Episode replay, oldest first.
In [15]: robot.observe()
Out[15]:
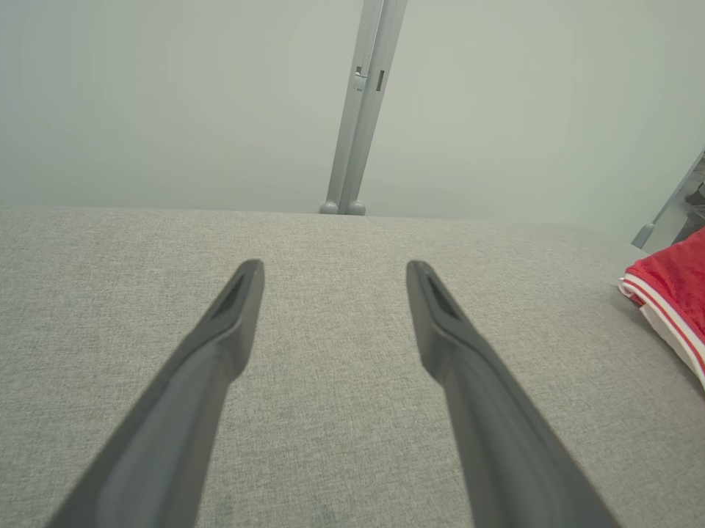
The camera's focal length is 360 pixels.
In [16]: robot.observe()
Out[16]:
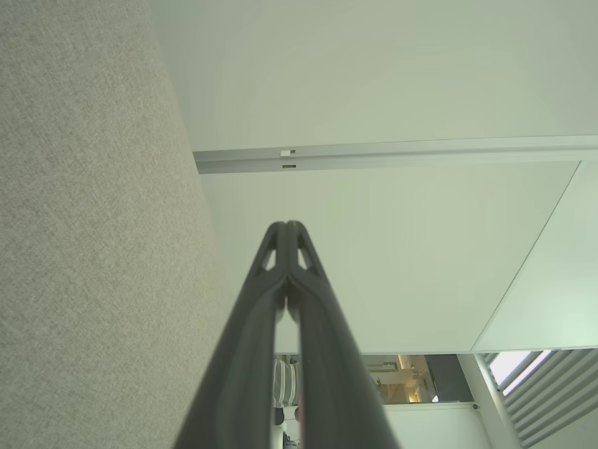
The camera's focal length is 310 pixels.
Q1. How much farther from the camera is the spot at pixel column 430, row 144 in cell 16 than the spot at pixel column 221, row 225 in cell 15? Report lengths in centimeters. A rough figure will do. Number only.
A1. 39

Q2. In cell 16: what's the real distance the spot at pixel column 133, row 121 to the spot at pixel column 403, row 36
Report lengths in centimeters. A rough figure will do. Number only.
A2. 55

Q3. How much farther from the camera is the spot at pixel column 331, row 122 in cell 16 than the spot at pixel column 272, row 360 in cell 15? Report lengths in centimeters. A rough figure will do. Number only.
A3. 47

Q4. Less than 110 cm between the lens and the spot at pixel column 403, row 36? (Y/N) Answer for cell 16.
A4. Y

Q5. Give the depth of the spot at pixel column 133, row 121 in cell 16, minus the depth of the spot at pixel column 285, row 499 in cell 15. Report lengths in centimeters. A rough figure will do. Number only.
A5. 8

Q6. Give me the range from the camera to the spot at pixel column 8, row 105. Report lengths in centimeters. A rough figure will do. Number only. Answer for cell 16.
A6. 13

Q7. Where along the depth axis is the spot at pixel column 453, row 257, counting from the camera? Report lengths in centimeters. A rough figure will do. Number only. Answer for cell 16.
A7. 104

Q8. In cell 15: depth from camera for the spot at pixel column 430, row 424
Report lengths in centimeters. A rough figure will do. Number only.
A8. 22

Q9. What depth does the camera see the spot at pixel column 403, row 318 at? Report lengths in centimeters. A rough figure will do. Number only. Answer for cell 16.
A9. 127

